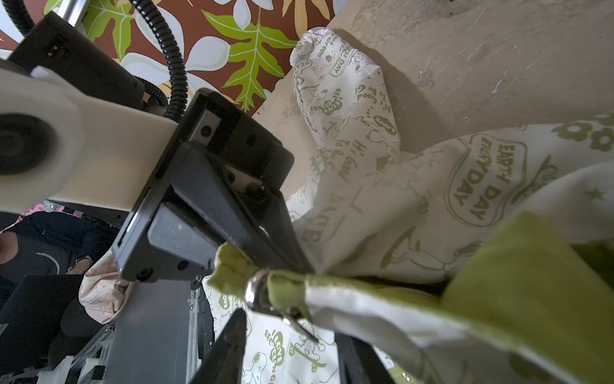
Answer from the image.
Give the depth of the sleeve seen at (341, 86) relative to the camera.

0.411 m

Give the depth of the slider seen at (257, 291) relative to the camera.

0.078 m

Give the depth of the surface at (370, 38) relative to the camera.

0.441 m

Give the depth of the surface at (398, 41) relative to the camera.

0.391 m

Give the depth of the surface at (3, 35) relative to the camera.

0.420 m

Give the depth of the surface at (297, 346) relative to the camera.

0.291 m

